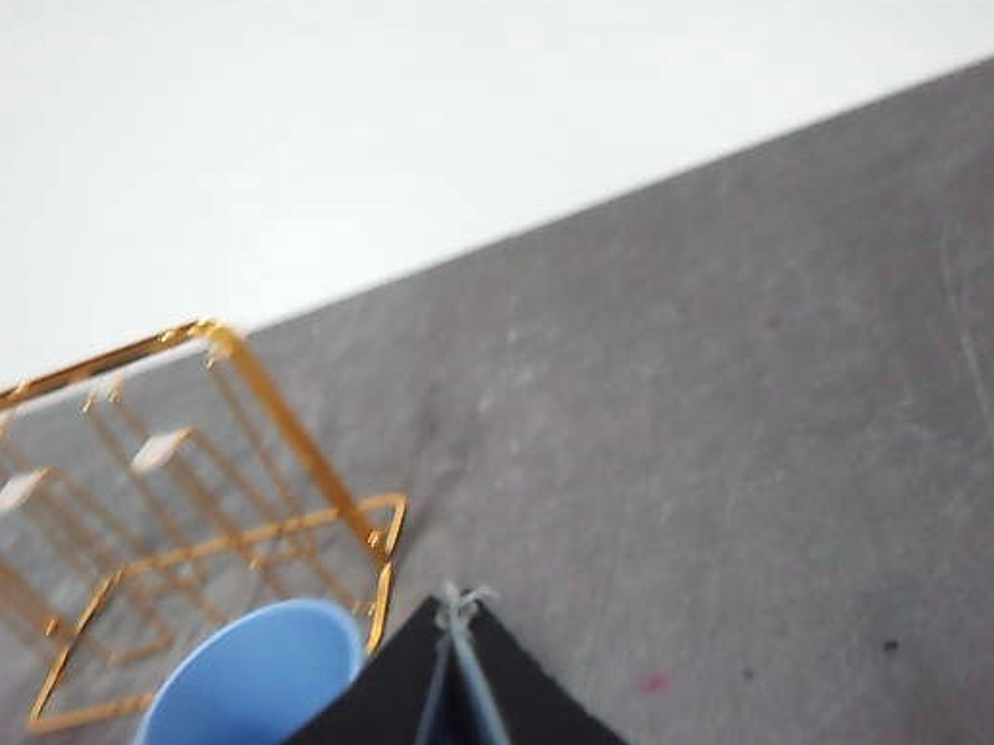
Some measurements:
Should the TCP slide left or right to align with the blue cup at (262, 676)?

left

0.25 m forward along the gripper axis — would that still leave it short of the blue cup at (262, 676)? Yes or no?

No.

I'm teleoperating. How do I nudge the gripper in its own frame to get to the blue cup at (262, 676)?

Left: 0.075 m, down: 0.129 m, forward: 0.162 m.

